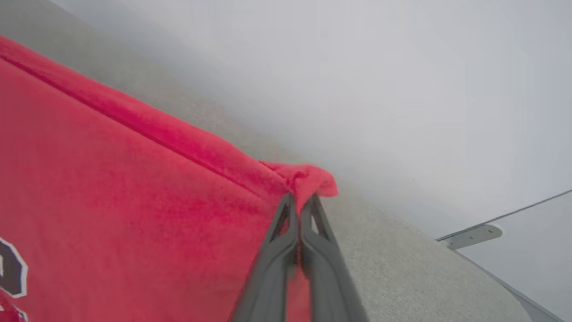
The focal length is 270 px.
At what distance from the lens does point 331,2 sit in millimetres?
309

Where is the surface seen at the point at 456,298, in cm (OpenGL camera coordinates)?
(23.3, -18.8, -35.6)

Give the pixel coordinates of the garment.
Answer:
(110, 203)

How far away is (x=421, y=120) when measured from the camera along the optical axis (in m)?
0.384

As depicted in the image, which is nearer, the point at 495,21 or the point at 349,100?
the point at 495,21

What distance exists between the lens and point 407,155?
44.9 cm

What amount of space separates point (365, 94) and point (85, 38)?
0.485m

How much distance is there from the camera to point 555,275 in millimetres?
572

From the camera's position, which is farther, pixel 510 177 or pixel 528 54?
pixel 510 177

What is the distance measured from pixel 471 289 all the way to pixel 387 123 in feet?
0.881

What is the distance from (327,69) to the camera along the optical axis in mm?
381

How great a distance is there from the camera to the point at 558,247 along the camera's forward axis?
1.661 feet

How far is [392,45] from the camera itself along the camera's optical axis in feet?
1.052

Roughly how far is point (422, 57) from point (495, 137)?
161mm

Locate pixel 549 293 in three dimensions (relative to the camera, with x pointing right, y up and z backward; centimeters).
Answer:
(66.1, -33.3, -62.7)

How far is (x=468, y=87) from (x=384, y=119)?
0.120 m

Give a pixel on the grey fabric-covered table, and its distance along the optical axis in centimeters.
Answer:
[406,283], 34.3 centimeters

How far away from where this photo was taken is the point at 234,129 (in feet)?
1.447
